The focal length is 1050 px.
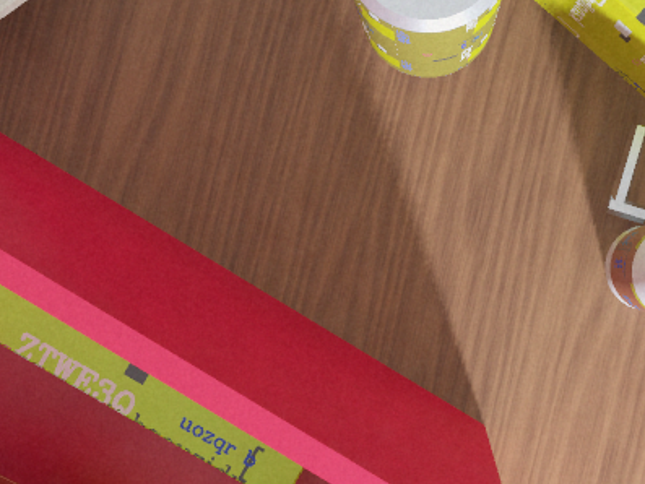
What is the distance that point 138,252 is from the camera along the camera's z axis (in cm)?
43.1

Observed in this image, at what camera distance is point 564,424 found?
1.671ft

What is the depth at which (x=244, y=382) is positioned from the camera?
0.319 meters

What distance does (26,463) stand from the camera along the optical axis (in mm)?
533

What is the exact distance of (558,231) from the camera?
50.9 centimetres
